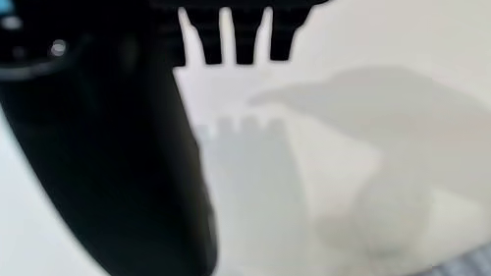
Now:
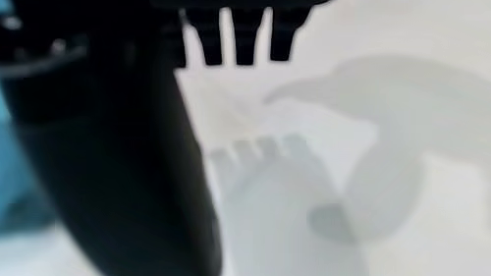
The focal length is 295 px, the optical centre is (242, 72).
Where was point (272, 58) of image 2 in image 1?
on the gripper
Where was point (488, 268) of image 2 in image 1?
[363, 112]
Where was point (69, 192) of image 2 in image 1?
on the gripper
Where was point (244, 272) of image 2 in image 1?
[200, 80]
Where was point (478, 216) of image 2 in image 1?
[376, 81]
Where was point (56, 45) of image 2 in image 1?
on the gripper
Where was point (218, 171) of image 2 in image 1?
hidden
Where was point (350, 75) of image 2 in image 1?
out of view
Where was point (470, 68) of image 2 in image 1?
out of view
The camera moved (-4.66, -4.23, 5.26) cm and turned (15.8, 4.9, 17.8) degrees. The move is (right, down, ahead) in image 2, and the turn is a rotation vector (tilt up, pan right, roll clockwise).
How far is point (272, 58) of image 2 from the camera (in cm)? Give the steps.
Match in image 1: it moves with the camera, so can't triangulate
Depth by eye ~ 13.5 cm
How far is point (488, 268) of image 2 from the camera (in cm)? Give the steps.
Match in image 1: (363, 112)
Lens distortion: small
Without the rotation = (363, 112) rotated by (-15.8, -4.9, -17.8) degrees = (360, 158)
Disparity in x = 360 - 488 = -128 px
Pixels from centre = 360 - 242 = 118 px
Depth = (focal length * move right - pixels from centre * move ahead) / disparity = (295 * (-4.66) - 118 * 5.26) / (-128) = (-1374.7 - 620.68) / (-128) = -1995.38 / (-128) = 15.6 cm
